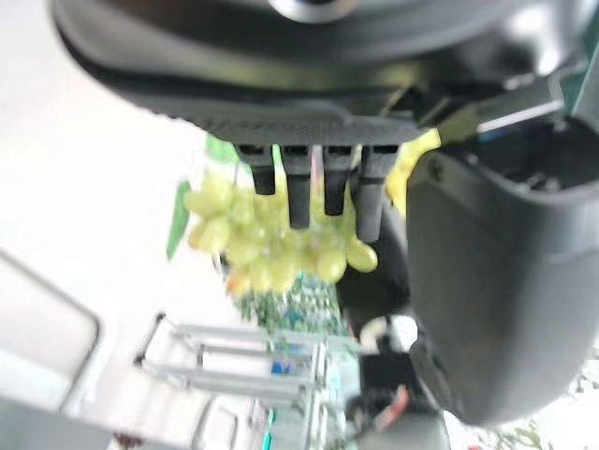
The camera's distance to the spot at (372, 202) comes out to 0.13 meters.
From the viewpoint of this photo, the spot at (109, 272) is 0.93 meters away.
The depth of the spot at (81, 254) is 0.84 meters.
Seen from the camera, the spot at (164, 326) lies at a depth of 1.18 meters.
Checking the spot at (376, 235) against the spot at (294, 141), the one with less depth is the spot at (294, 141).
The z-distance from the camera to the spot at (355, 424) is 0.21 meters.
